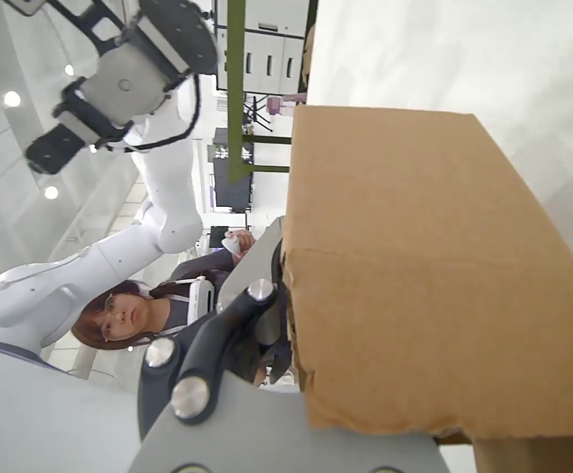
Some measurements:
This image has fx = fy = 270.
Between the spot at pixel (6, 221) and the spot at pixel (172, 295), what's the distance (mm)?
4381 mm
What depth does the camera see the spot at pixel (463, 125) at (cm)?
10.1 cm
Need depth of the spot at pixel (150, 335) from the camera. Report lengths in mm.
848 mm
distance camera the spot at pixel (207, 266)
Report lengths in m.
0.986 m
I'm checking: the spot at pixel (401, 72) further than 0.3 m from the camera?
No
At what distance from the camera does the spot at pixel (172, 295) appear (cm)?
91.6 cm
